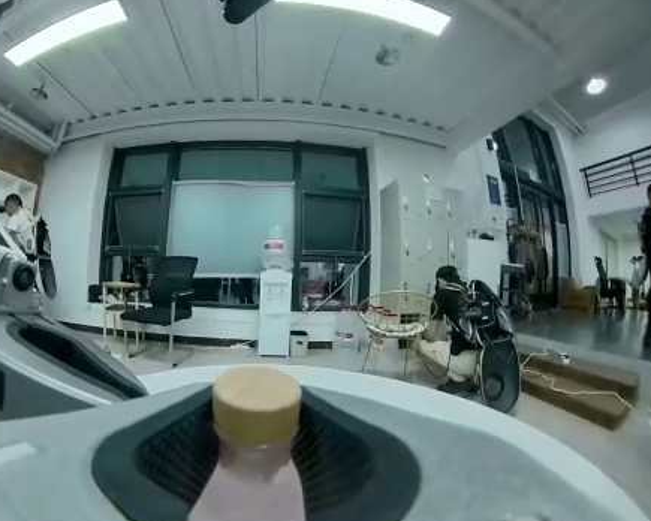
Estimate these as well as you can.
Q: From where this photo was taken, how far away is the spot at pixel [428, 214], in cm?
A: 245.1 cm
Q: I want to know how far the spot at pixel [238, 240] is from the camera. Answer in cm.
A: 266.0 cm
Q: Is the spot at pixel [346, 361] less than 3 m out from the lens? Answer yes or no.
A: yes
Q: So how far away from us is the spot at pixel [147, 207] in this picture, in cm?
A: 231.6 cm
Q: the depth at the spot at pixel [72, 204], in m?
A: 1.715 m
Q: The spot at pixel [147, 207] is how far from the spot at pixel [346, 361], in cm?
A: 304.3 cm
